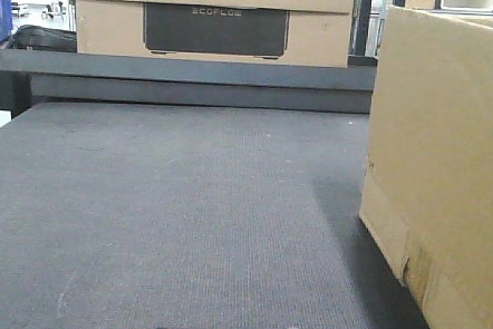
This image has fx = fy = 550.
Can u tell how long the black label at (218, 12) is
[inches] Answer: About 9.3 in, I think.
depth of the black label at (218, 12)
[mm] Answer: 911 mm or so.
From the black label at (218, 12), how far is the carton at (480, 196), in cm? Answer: I get 70.5 cm.
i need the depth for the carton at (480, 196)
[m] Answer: Approximately 0.295 m.
